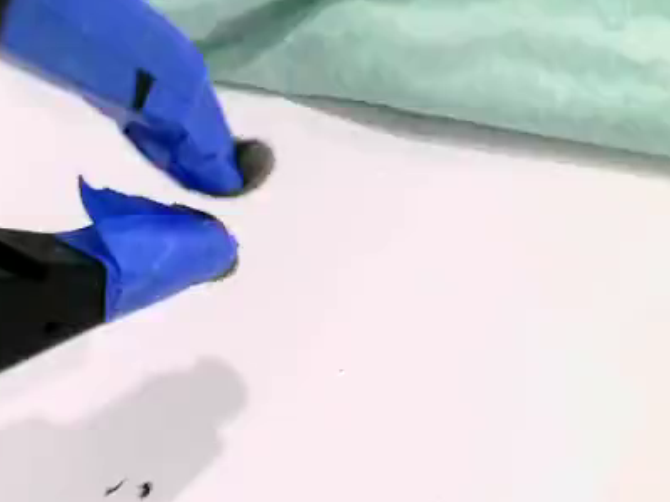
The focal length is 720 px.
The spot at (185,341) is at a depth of 189 millimetres.
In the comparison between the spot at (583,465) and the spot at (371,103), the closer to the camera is the spot at (583,465).
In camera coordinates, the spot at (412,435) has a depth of 176 millimetres.
